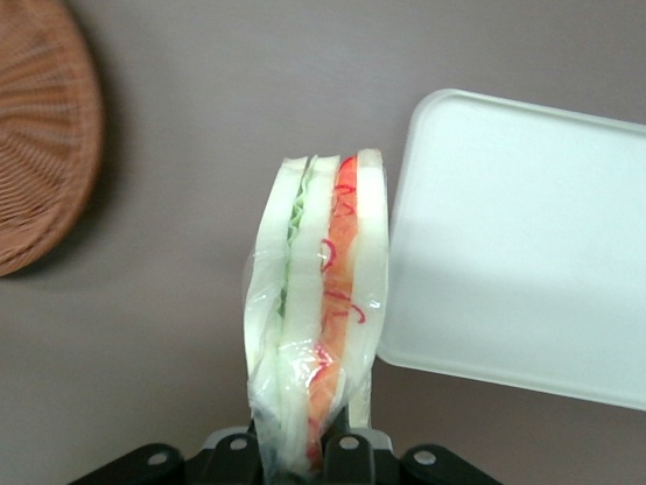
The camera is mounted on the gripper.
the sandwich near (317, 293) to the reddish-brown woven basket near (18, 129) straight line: 16.3 in.
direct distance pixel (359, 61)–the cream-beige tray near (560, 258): 10.3 in.
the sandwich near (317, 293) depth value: 5.3 in.
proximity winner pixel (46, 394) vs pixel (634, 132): Pixel (634, 132).
